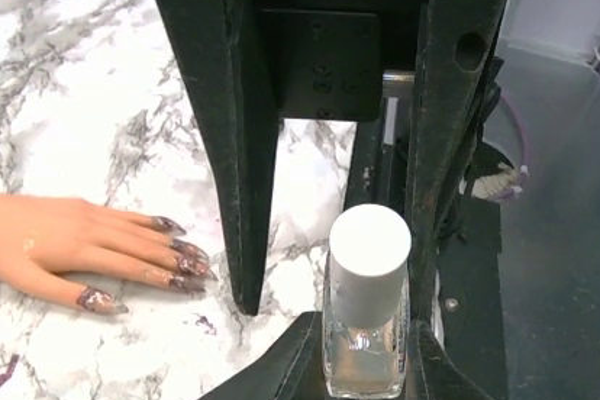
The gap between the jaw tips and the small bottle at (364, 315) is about 2.8 centimetres.
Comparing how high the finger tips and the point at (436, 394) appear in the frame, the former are higher.
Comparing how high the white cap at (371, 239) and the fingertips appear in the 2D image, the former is higher.
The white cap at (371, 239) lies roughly 4.8 centimetres from the fingertips.
